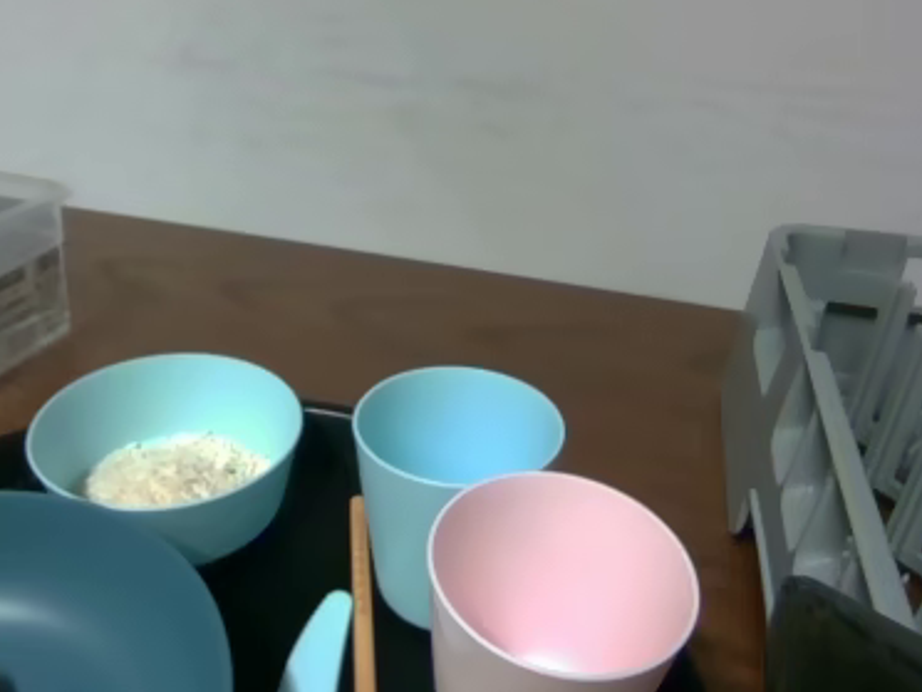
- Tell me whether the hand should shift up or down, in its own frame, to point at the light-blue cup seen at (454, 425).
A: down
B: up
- A
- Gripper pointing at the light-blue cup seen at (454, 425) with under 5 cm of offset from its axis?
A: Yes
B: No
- B
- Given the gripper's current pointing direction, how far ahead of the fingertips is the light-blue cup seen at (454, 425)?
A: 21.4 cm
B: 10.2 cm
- A
